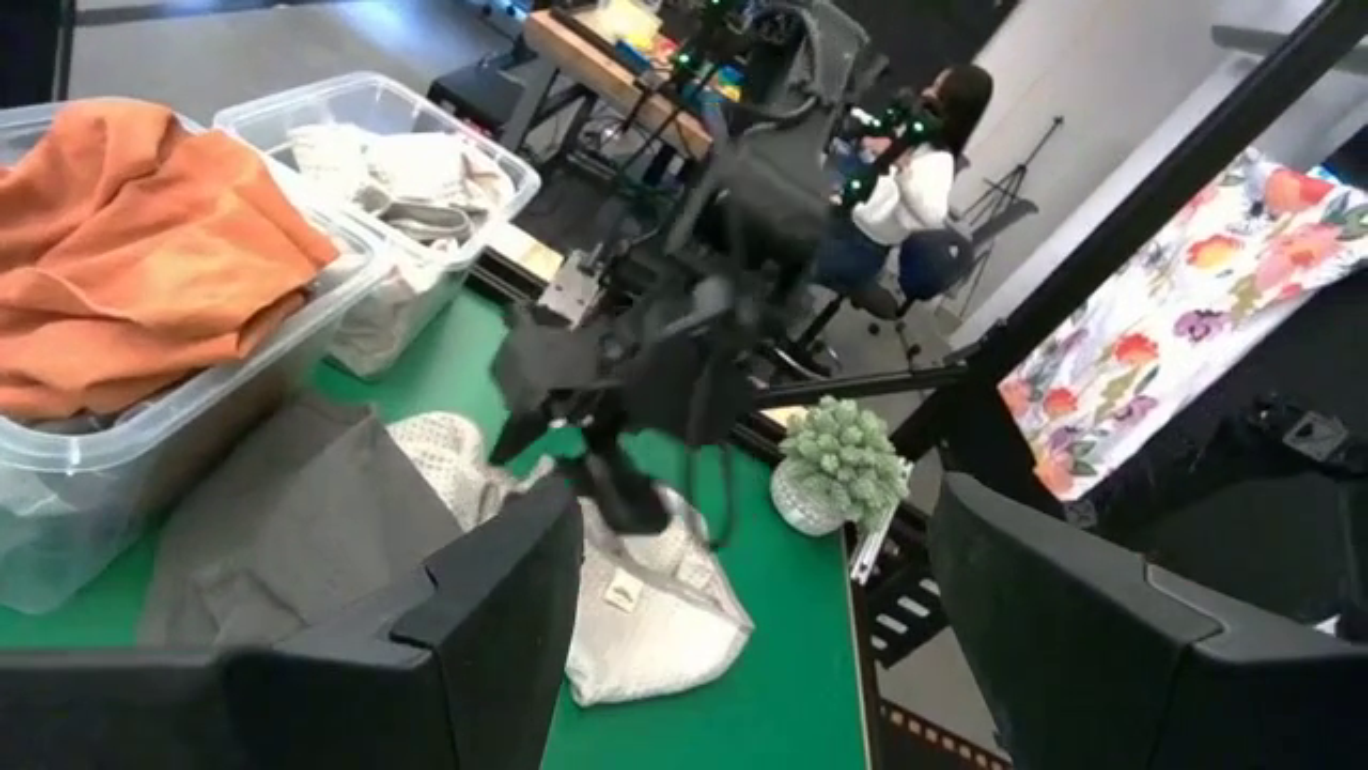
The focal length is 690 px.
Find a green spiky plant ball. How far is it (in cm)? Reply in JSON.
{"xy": [847, 469], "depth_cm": 83.2}
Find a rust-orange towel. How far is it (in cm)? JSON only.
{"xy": [163, 255], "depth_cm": 34.6}
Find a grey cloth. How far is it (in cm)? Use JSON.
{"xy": [315, 516], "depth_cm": 45.6}
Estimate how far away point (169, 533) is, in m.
0.412
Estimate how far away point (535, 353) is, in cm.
41.4
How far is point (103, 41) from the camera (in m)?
1.982
